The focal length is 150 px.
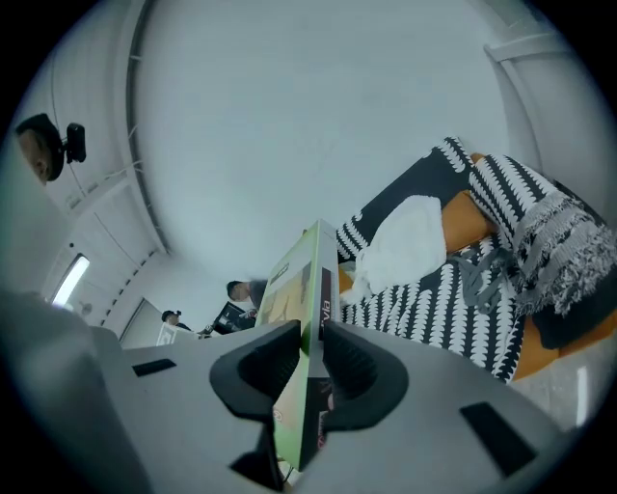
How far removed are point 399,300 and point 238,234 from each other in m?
1.257

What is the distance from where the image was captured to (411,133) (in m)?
0.406

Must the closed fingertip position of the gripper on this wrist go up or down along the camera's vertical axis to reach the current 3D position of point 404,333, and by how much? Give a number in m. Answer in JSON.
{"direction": "down", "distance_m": 0.235}

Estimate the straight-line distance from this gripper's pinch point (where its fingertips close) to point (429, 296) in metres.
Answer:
0.528

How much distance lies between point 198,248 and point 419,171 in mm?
2342

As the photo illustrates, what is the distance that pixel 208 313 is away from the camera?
2.297 metres

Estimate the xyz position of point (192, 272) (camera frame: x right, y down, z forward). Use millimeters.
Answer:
(-2455, 433, 2452)

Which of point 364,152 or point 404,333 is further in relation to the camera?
point 364,152

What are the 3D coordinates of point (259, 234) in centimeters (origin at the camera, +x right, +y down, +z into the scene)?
(-42.5, -12.9, 111.3)

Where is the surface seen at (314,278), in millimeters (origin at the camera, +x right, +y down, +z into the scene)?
(1, 25, 132)

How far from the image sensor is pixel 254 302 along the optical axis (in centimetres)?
144.7

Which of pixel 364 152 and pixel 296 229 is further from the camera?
pixel 296 229

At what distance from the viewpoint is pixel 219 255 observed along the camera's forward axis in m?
1.585

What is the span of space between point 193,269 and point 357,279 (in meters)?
3.173

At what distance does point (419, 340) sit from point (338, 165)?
750 mm

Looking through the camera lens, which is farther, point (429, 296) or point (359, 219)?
point (359, 219)

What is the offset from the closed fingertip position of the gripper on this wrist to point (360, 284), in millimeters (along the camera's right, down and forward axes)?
(244, 115, 608)

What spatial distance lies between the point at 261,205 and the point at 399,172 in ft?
2.641

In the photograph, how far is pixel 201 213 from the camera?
1.174m

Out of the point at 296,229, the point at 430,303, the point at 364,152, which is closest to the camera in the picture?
the point at 430,303

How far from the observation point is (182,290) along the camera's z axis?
223.3cm

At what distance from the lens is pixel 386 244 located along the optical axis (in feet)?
2.016

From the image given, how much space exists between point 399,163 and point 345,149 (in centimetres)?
23.5

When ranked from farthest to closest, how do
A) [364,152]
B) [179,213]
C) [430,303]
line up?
[179,213], [364,152], [430,303]

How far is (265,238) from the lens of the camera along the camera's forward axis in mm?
1127

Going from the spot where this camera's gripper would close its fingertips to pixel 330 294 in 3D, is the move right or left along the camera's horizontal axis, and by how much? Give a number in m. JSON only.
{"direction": "right", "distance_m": 0.022}

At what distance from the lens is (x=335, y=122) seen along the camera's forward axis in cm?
47.0
